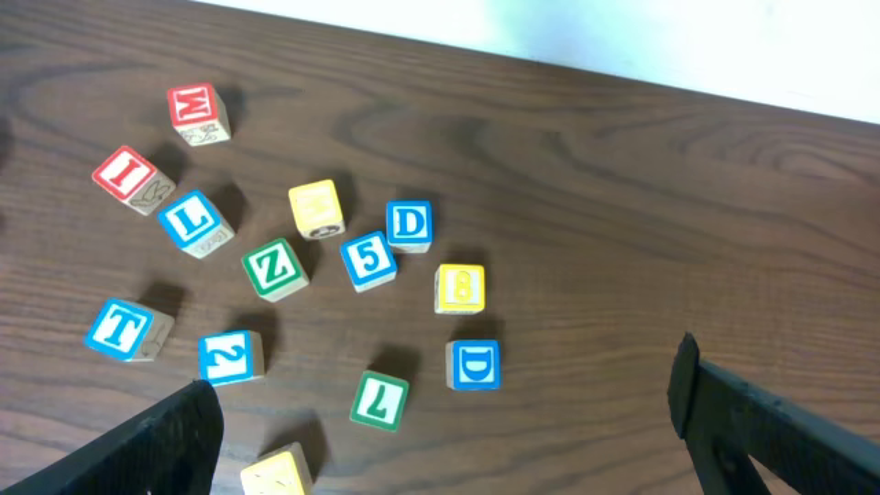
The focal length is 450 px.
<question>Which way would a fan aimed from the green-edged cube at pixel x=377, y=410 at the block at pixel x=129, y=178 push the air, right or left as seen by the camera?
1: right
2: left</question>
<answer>2</answer>
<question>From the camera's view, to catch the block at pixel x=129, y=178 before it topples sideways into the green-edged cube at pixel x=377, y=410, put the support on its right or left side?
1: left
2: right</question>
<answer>2</answer>
